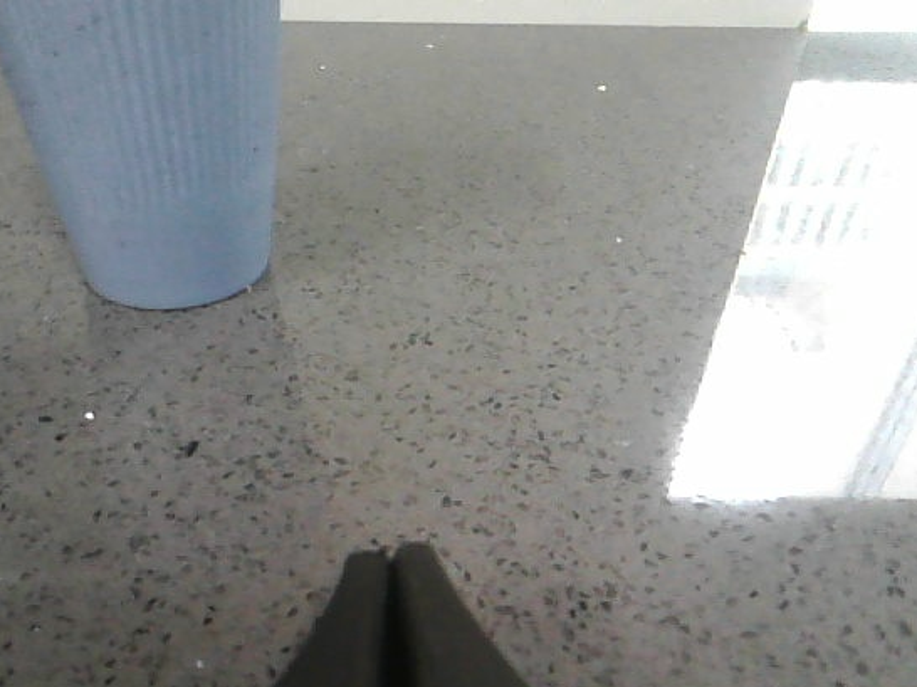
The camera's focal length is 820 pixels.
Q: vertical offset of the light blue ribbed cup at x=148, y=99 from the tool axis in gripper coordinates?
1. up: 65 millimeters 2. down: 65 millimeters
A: 1
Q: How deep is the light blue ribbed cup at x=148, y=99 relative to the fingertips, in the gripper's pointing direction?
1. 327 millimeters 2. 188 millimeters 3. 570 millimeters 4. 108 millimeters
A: 4
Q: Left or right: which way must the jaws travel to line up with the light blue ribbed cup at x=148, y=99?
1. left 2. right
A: 1
